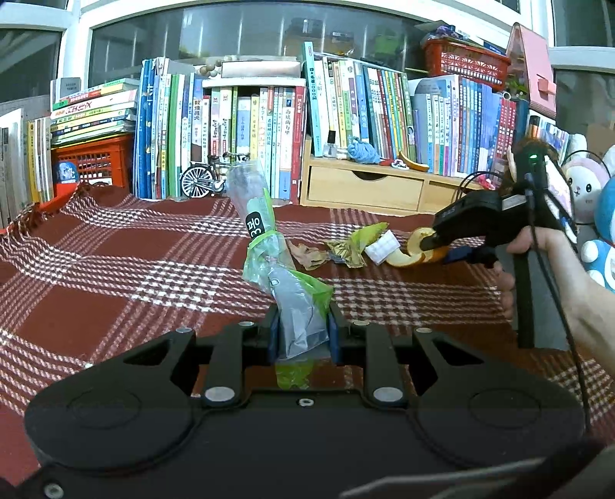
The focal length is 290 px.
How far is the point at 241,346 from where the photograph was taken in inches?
3.25

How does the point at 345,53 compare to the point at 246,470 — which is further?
the point at 345,53

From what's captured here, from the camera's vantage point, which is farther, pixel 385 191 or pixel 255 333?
pixel 385 191

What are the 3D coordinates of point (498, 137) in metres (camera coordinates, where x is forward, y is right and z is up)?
(0.510, 0.435, 0.236)

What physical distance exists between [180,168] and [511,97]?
0.749 m

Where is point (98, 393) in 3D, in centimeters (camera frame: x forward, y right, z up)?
(4.9, -5.0, -3.7)

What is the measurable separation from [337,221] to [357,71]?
316mm

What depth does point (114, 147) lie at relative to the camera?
0.445 m

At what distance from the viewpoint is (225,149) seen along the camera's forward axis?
525mm

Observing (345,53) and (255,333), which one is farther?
(345,53)

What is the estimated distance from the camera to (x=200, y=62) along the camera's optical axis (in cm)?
65.6

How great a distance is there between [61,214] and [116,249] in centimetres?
18.7

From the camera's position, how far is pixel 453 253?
32.8 cm

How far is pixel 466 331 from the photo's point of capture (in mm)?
238

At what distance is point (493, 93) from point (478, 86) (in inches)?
1.70

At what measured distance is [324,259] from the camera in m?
0.330

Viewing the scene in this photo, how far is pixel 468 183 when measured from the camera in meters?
0.519
